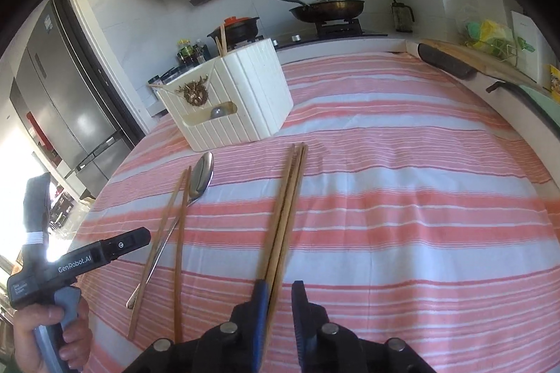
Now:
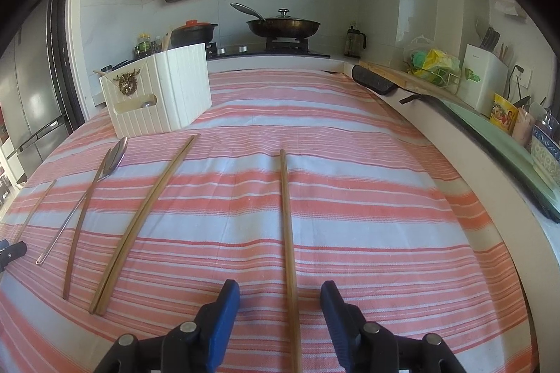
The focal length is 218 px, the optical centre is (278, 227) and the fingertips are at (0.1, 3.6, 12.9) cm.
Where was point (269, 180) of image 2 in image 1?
[403, 203]
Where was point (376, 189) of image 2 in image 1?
[494, 206]
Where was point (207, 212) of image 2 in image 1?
[346, 247]
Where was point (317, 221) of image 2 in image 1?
[456, 251]
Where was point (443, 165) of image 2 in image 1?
[536, 164]
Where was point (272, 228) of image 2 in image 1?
[422, 267]
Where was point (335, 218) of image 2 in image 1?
[469, 247]
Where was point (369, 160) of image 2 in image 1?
[481, 168]
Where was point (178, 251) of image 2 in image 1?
[323, 298]
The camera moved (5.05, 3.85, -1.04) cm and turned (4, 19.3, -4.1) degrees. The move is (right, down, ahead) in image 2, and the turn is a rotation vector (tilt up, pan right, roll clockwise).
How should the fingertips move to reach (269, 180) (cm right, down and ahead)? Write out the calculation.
In image 1: (403, 203)
Lens distortion: too large to triangulate
Depth by eye ~ 18.6 cm
Right of the camera = (x - centre x) * depth / focal length = (269 - 278) * 18.6 / 218 = -0.8 cm
Down from the camera = (y - centre y) * depth / focal length = (180 - 227) * 18.6 / 218 = -4.0 cm
From the fingertips = (right, down, depth) - fingertips = (-0.8, -4.0, 18.6) - (0.1, 3.6, 12.9) = (-0.9, -7.6, 5.7) cm
Is that point where the fingertips would close? no
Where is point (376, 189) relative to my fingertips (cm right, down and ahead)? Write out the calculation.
In image 1: (494, 206)
Lens distortion: significant, but it mostly cancels in the depth
Corrected for the turn = (494, 206) rotated by (-4, -19.3, 4.1) degrees = (382, 234)
Shift in y = 234 - 189 = 45 px
Pixels from centre = 234 - 227 = 7 px
Depth = (focal length * move down - pixels from centre * move ahead) / shift = (218 * 3.85 - 7 * (-1.04)) / 45 = (839.3 - (-7.28)) / 45 = 846.58 / 45 = 18.8 cm
Right of the camera ~ 9.2 cm
Down from the camera ~ -3.6 cm
From the fingertips = (right, down, depth) - fingertips = (9.2, -3.6, 18.8) - (0.1, 3.6, 12.9) = (9.1, -7.2, 5.9) cm
Is that point where the fingertips would close? no
